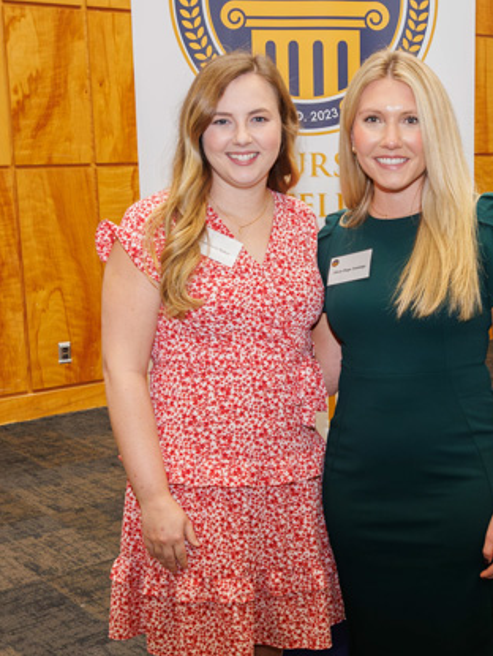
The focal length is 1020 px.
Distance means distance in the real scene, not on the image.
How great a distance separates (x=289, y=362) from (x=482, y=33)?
6062mm

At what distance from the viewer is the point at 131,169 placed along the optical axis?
6.25m

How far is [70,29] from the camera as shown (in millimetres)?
5896

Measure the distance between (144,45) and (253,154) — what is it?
0.81 meters

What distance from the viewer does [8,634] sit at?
3218 mm

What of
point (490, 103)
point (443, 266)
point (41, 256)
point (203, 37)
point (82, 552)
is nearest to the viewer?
point (443, 266)

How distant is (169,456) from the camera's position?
1792 mm

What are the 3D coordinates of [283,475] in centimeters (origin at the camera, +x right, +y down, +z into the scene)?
(7, 26, 179)

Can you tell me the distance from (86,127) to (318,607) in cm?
463

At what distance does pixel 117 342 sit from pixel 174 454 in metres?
0.22

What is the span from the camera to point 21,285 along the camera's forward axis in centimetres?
592

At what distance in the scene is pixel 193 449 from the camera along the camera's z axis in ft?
5.86

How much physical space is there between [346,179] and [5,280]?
4.31 metres

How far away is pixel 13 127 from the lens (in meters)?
5.79

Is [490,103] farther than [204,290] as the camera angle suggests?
Yes

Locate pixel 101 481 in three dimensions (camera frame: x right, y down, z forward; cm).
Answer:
(-67, 72, 478)

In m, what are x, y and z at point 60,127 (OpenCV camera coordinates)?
(-1.04, -1.13, 5.94)

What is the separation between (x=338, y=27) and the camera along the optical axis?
247 cm

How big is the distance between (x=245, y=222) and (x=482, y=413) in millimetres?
538

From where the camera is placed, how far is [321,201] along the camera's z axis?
2.55m

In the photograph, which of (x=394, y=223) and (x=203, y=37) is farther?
(x=203, y=37)

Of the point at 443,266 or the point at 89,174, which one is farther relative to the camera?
the point at 89,174

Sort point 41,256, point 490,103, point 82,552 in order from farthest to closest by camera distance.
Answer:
point 490,103, point 41,256, point 82,552
